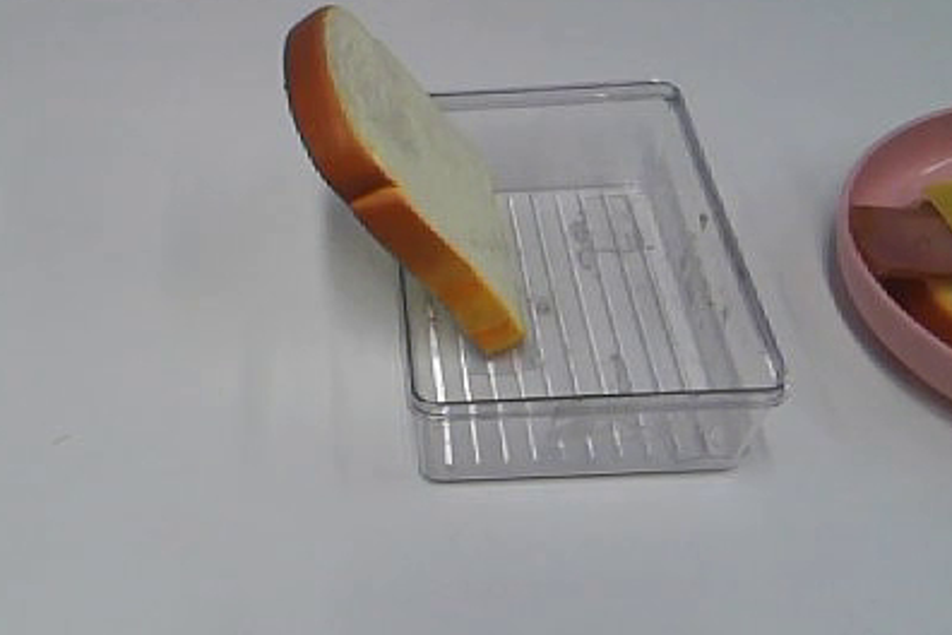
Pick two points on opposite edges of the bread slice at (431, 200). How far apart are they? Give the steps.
Actual size: about 14.5 cm
Opposite edges: (289, 37), (523, 305)
Size in pixels = sqrt((523 - 289)^2 + (305 - 37)^2) = 356 px
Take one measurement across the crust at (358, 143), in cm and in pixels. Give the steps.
Actual size: about 14.5 cm
Opposite edges: (290, 32), (484, 350)
Size in pixels = sqrt((484 - 290)^2 + (350 - 32)^2) = 373 px
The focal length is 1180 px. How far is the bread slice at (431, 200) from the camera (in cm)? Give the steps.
Distance from the camera = focal length * actual size / size in pixels = 1180 * 14.5 / 356 = 48.1 cm
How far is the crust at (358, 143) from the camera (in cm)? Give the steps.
Distance from the camera = focal length * actual size / size in pixels = 1180 * 14.5 / 373 = 45.9 cm
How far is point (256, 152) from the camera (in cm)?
59.5
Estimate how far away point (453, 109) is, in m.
0.535
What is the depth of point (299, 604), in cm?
42.1
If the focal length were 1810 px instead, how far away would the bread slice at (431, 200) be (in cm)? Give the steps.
Distance from the camera = focal length * actual size / size in pixels = 1810 * 14.5 / 356 = 73.7 cm
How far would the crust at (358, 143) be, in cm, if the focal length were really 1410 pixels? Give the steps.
Distance from the camera = focal length * actual size / size in pixels = 1410 * 14.5 / 373 = 54.8 cm
